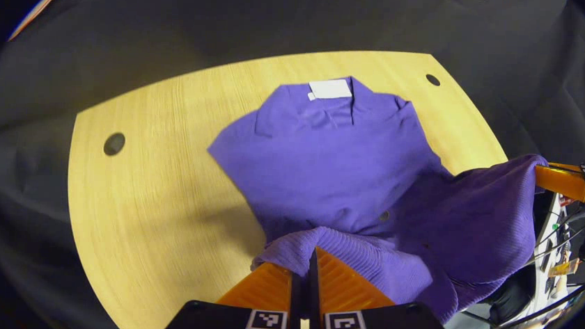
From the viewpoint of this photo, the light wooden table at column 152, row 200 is 31.9 cm away.
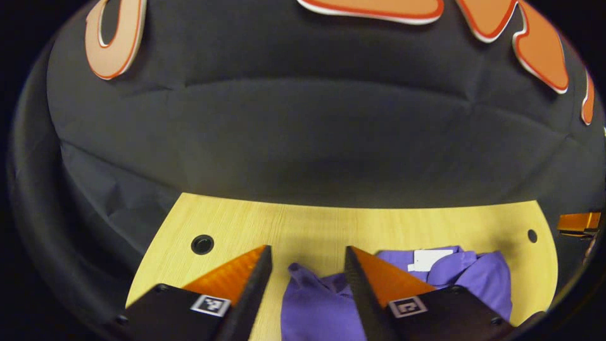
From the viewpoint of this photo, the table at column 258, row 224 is 39.9 cm away.
